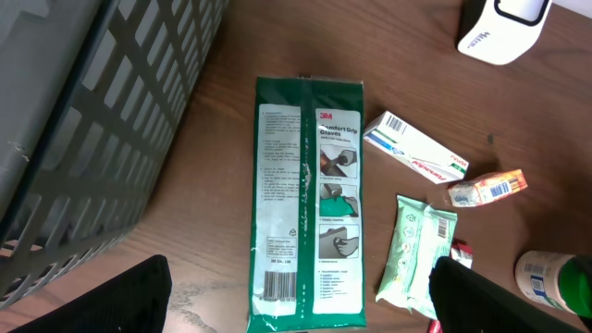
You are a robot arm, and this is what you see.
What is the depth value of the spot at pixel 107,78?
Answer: 13.6 cm
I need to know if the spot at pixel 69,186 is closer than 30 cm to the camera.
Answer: Yes
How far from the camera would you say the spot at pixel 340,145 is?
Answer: 37.1 cm
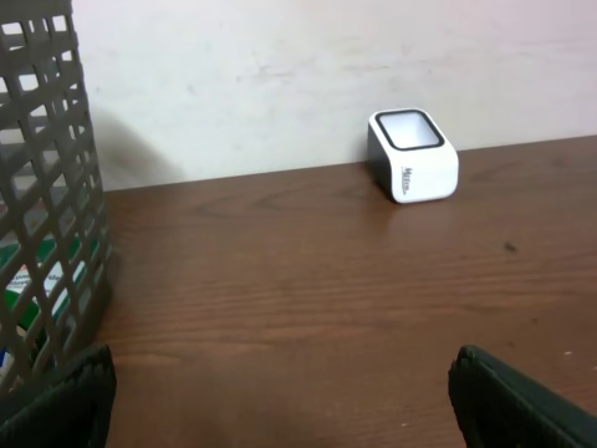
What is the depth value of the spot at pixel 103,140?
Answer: 55.7 cm
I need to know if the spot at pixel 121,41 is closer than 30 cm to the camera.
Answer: No
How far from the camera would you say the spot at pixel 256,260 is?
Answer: 42.5 cm
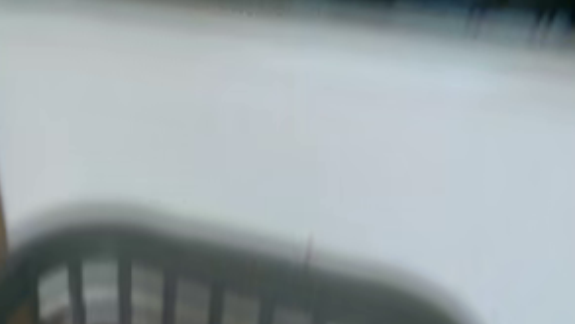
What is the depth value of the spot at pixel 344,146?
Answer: 56.1 cm
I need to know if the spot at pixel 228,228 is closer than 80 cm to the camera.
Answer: Yes
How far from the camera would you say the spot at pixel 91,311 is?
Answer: 44.2 cm
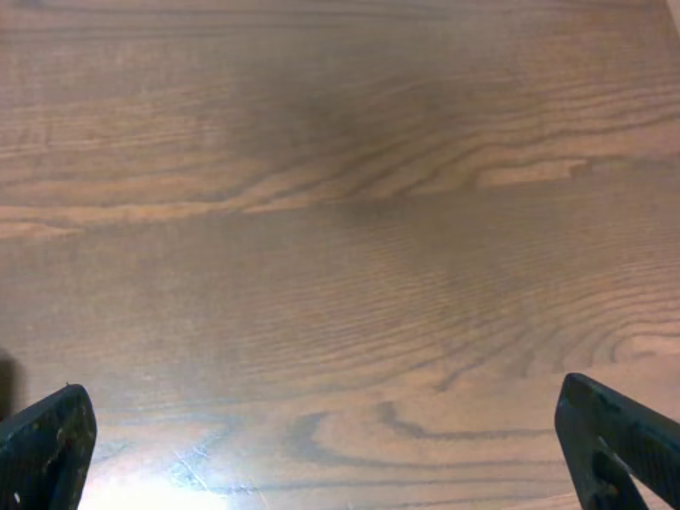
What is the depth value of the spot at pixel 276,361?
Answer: 38.3 cm
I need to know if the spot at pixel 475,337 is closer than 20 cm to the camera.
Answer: No
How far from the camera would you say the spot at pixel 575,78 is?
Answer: 48.7 cm
